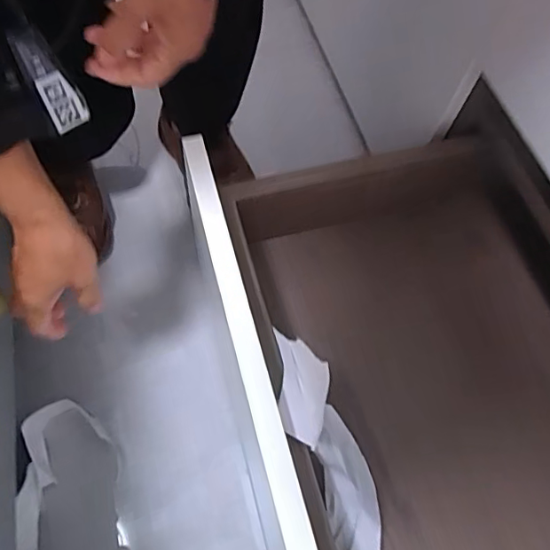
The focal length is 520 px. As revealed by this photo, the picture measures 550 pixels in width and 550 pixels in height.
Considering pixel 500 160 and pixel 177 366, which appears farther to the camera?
pixel 177 366

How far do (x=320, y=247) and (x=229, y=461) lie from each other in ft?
0.844

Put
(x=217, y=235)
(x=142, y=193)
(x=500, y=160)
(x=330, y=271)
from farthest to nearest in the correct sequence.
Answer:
(x=142, y=193) → (x=330, y=271) → (x=500, y=160) → (x=217, y=235)

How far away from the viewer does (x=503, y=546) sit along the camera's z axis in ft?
1.601

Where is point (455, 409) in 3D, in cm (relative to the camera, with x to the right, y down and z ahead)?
(17.1, 12.4, 51.7)

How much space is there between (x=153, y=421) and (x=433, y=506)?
30.2cm

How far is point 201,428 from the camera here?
2.025ft

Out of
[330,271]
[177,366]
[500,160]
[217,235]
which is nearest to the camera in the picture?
[217,235]

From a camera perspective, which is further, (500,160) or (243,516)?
(243,516)

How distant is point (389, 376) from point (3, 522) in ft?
1.234

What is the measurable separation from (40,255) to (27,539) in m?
0.293

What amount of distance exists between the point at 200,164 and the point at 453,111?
27.7 cm

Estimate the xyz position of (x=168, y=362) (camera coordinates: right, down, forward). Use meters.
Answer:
(-0.127, 0.101, 0.639)

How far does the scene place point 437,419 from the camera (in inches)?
20.23

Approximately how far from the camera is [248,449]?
611 mm

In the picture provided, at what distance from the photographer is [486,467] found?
0.509 metres

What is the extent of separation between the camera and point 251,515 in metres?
0.584

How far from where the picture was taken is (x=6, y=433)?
20.61 inches

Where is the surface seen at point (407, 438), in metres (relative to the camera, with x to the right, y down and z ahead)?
(0.122, 0.148, 0.507)

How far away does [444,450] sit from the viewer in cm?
50.8

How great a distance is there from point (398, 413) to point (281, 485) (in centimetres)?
20.0

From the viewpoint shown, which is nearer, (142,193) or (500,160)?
(500,160)

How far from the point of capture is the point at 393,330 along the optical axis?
21.25 inches
